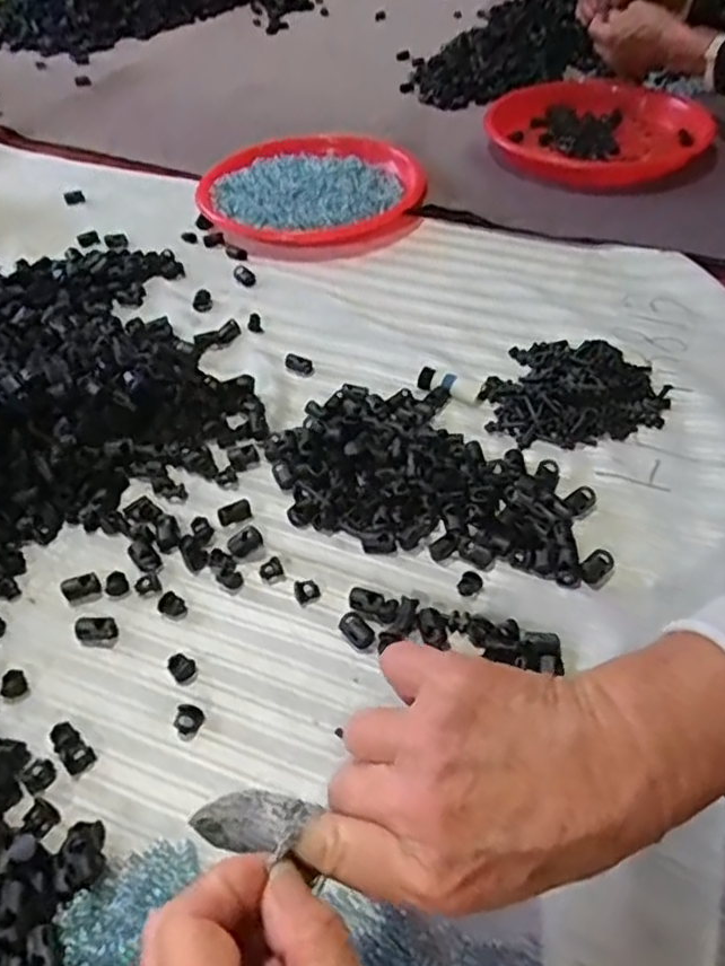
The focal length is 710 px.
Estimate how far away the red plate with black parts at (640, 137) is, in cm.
68.7
